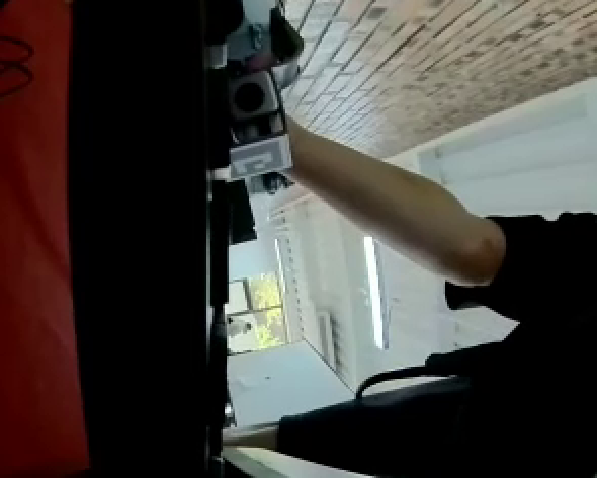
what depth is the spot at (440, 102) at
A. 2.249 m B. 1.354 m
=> B
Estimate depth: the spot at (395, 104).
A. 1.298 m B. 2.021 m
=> A
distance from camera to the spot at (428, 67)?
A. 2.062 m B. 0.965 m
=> B
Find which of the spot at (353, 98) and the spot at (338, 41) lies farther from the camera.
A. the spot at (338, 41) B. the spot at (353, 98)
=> B
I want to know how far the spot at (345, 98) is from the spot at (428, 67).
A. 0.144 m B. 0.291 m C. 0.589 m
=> B
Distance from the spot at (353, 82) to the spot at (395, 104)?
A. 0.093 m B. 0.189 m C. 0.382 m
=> C
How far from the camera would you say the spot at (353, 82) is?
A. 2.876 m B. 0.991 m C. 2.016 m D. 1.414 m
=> B
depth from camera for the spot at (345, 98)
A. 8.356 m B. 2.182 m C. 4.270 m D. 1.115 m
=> D
